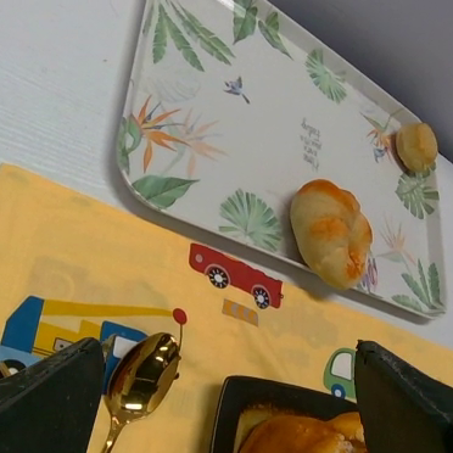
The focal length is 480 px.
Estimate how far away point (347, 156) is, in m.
0.558
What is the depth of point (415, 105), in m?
0.673
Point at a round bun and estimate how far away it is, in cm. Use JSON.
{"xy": [333, 231], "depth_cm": 43.2}
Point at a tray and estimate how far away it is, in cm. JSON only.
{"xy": [244, 110], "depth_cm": 47.2}
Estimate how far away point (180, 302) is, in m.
0.378
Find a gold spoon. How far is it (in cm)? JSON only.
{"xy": [144, 376], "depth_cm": 31.6}
